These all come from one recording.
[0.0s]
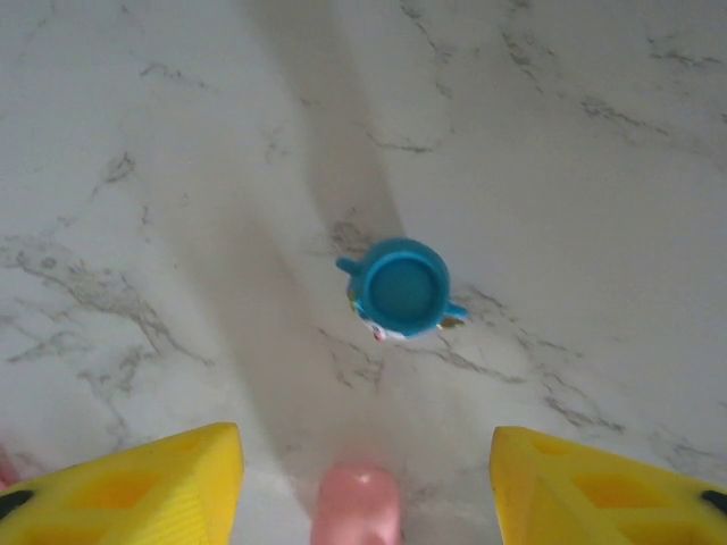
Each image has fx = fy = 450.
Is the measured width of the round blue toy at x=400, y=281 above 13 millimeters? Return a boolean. true
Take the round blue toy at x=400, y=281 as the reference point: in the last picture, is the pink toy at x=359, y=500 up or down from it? down
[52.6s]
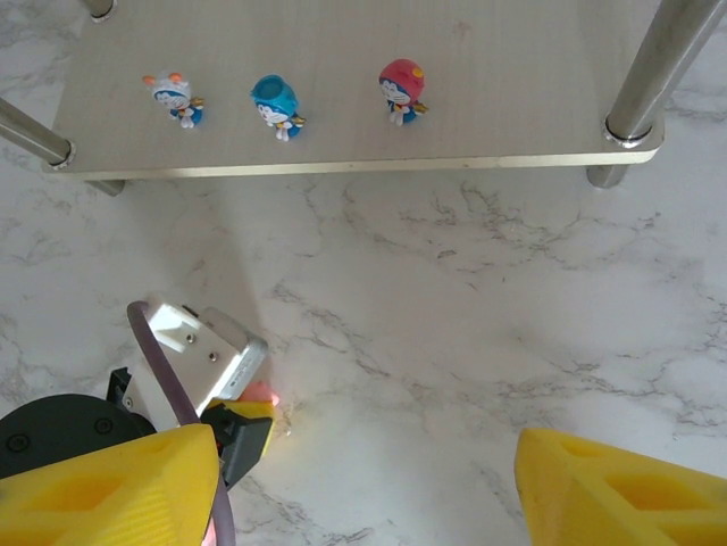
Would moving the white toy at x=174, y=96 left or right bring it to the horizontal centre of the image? right
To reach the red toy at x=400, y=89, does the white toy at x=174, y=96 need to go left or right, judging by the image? right
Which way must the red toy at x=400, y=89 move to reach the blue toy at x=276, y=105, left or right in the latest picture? left
